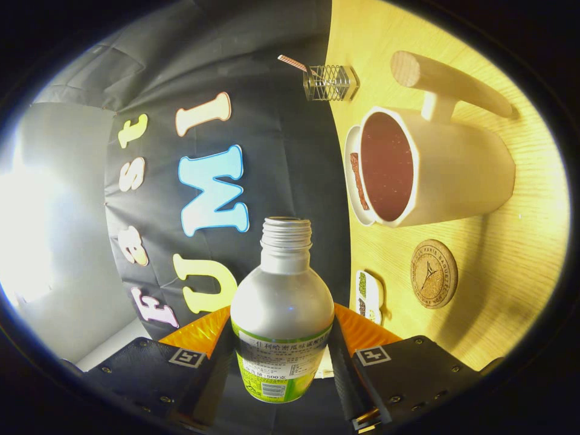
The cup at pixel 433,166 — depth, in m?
0.068 meters
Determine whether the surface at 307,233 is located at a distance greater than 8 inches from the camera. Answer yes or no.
no
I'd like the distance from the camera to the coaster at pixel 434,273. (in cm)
16.9 centimeters
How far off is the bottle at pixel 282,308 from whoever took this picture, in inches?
3.5 inches
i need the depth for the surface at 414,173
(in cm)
7.1 centimeters
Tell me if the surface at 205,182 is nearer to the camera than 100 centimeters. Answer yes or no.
yes
